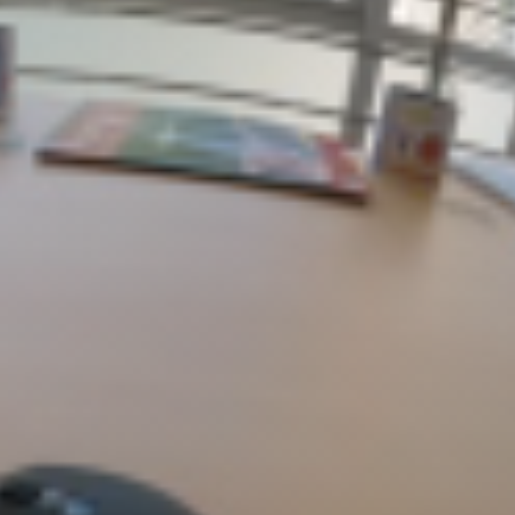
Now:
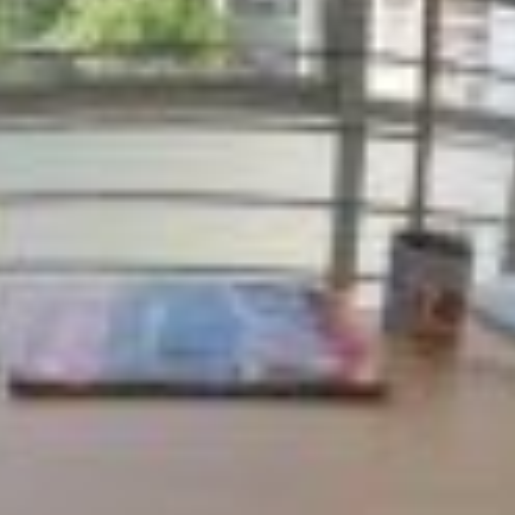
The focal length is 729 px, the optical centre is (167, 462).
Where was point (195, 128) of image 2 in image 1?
[219, 28]
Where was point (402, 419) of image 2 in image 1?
[381, 225]
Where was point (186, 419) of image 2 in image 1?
[189, 192]
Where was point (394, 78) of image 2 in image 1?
[419, 9]
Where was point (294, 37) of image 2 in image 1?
out of view
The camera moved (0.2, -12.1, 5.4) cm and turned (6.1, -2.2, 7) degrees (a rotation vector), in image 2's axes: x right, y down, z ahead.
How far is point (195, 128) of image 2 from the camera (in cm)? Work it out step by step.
Same point in image 1: (219, 28)
Lens distortion: too large to triangulate
Depth by eye ~ 174.5 cm
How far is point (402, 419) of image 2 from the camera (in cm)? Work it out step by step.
Same point in image 1: (381, 225)
Lens distortion: too large to triangulate
Depth by eye ~ 48.6 cm
